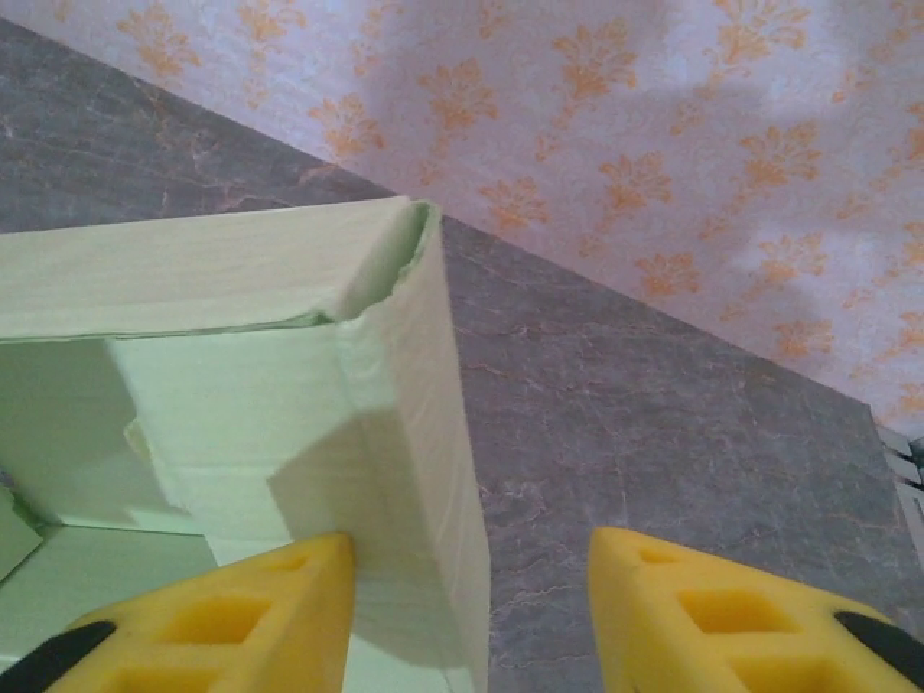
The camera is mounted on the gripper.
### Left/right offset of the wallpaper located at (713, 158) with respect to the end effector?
Right: 0.172 metres

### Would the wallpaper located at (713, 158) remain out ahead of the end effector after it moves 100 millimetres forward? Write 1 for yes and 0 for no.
1

